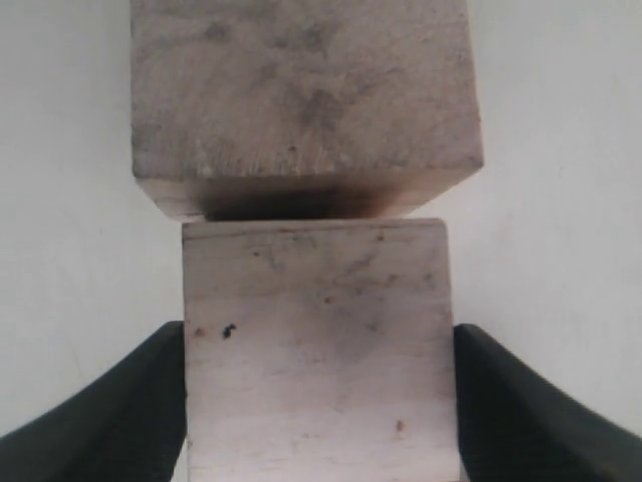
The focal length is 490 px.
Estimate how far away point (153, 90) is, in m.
0.07
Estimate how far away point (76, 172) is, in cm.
18.3
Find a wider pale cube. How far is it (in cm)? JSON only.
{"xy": [319, 320], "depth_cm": 9.4}
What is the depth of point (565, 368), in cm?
18.7
